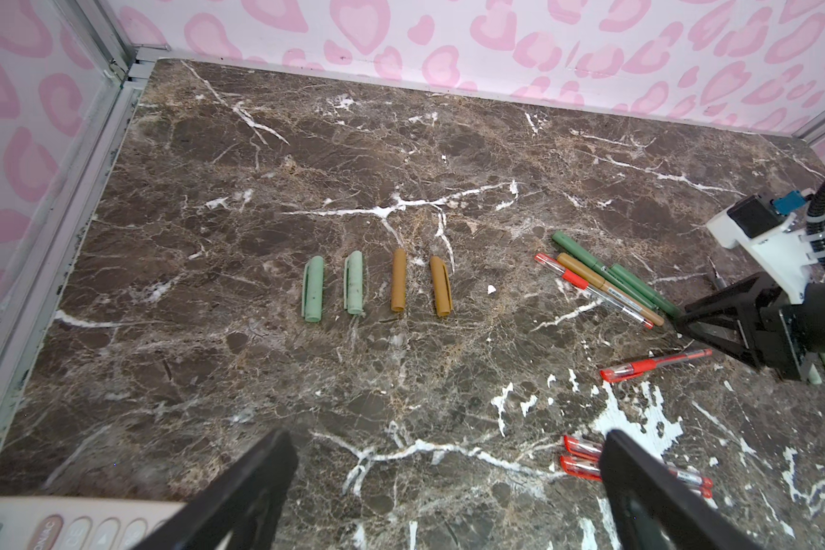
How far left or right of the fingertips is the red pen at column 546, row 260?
115 mm right.
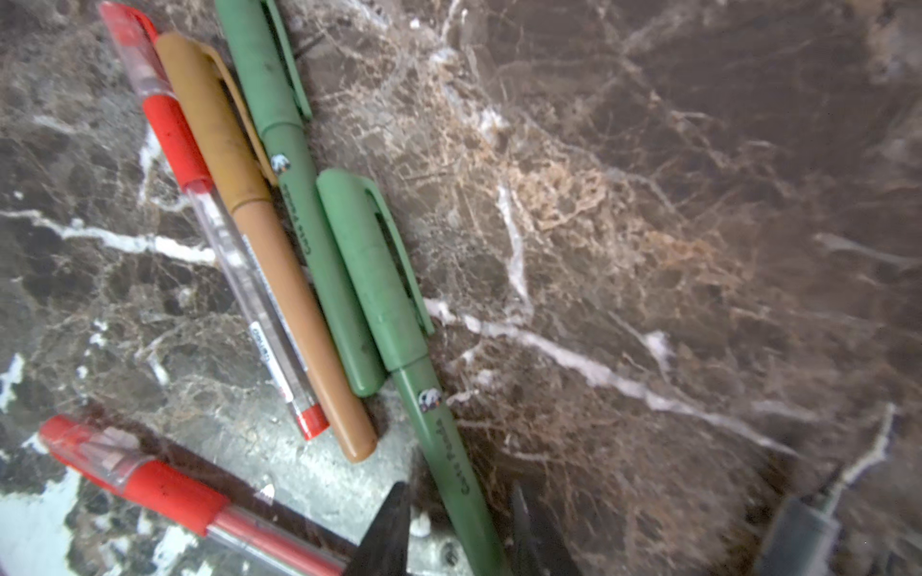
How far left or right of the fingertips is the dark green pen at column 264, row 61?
64 mm left.
